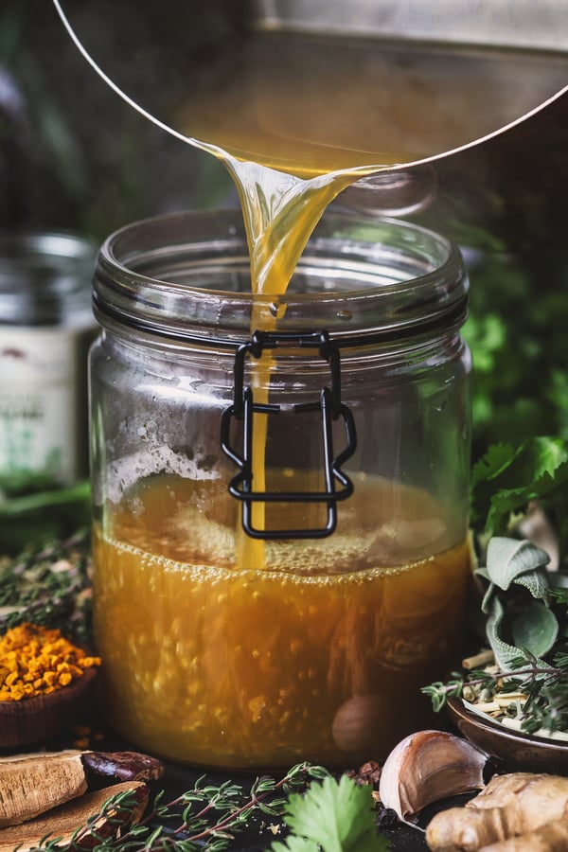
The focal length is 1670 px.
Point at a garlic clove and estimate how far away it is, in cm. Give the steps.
Pixel: (429, 772)
Opposite edges: (379, 792), (480, 751)
Span in pixels = √((480 - 379)² + (792 - 751)²) = 109 px
Real span ≈ 2.8 cm
Depth = focal length · real span / span in pixels = 1670 · 2.8 / 109 = 42.9 cm
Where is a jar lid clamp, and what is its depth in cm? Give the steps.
Pixel: (328, 416)
Opposite edges: (287, 332), (292, 537)
Span in pixels = √((292 - 287)² + (537 - 332)²) = 205 px
Real span ≈ 5.1 cm
Depth = focal length · real span / span in pixels = 1670 · 5.1 / 205 = 41.5 cm
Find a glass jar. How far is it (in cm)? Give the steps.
Pixel: (276, 488)
Opposite edges: (269, 764), (326, 215)
Span in pixels = √((326 - 269)² + (764 - 215)²) = 552 px
Real span ≈ 14.8 cm
Depth = focal length · real span / span in pixels = 1670 · 14.8 / 552 = 44.8 cm
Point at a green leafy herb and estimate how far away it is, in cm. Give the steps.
Pixel: (521, 600)
Opposite edges: (511, 539), (518, 656)
Span in pixels = √((518 - 511)² + (656 - 539)²) = 117 px
Real span ≈ 3.2 cm
Depth = focal length · real span / span in pixels = 1670 · 3.2 / 117 = 45.7 cm
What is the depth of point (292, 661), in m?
0.442
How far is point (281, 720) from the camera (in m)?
0.445
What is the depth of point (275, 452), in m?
0.440
